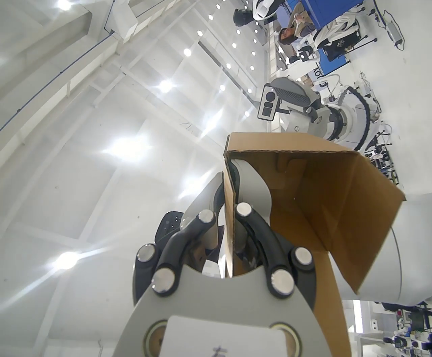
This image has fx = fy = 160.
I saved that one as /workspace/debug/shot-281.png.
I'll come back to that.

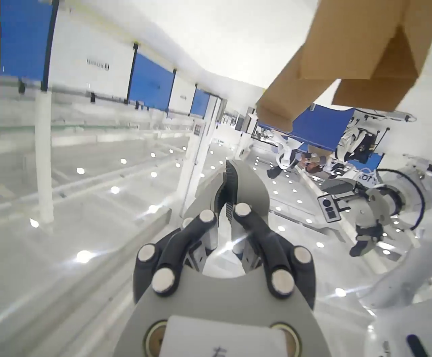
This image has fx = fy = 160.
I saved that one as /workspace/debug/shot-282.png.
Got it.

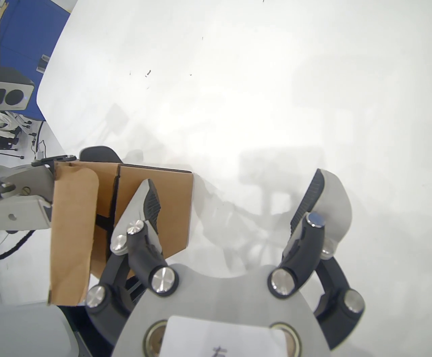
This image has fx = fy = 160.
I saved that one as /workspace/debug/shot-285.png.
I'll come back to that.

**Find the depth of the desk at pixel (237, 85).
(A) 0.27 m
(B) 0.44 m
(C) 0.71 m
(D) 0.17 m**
D

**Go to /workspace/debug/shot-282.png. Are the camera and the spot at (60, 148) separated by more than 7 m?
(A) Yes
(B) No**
B

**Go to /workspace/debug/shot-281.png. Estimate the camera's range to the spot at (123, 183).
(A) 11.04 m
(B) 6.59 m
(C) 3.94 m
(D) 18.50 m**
C

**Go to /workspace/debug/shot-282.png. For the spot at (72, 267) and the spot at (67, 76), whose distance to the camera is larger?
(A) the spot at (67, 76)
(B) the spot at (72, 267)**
B

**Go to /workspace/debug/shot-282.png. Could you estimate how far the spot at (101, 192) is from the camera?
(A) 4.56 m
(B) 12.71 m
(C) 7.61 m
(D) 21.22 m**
A

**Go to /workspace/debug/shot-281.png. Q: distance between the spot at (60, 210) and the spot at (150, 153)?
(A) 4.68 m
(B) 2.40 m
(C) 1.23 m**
B

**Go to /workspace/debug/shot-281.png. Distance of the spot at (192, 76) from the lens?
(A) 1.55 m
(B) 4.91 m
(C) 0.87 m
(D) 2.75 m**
B

